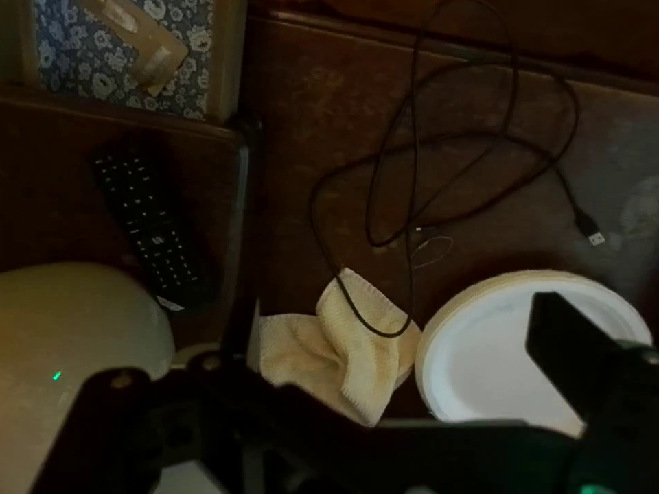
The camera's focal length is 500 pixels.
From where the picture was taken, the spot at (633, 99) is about 51 cm away.
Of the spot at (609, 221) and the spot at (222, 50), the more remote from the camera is the spot at (609, 221).
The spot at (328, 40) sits 49 cm from the camera.
